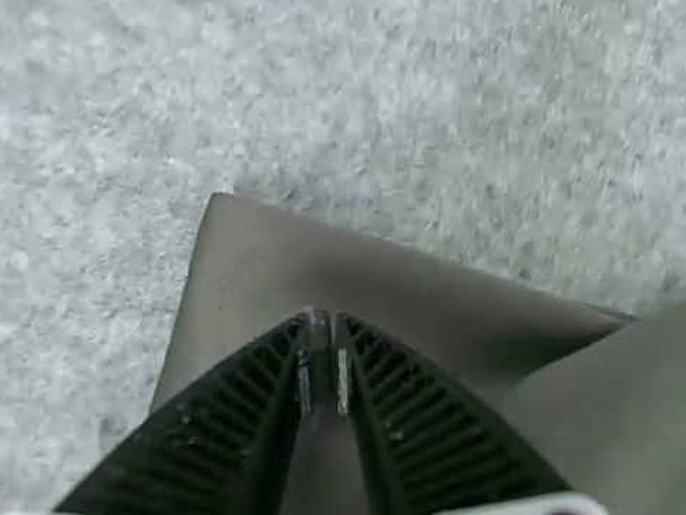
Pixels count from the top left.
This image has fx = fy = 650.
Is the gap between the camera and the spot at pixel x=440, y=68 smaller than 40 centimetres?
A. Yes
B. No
A

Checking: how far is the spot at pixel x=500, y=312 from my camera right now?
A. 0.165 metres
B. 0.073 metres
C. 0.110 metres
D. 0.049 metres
A

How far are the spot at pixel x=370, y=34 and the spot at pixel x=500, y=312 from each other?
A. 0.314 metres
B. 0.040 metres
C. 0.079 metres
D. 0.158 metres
C

